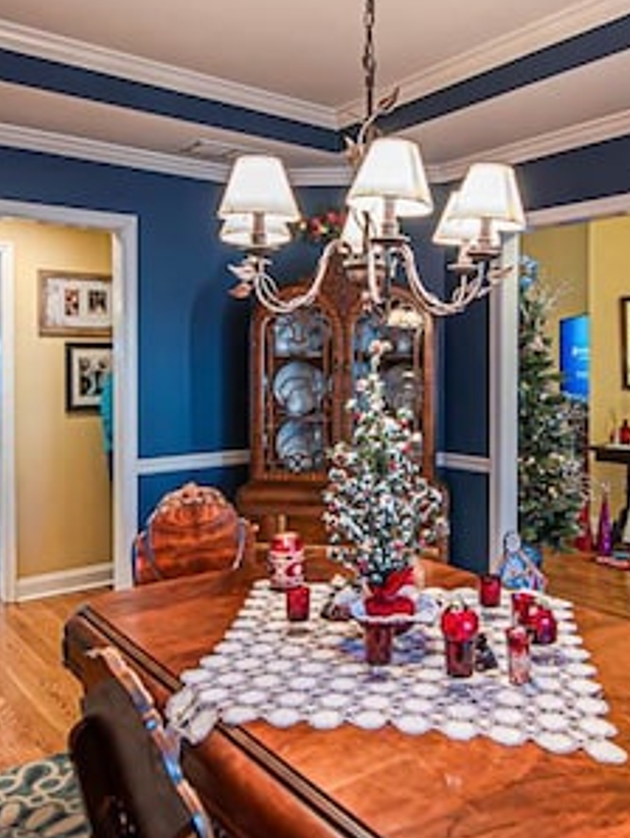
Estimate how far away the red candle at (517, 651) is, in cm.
161.6
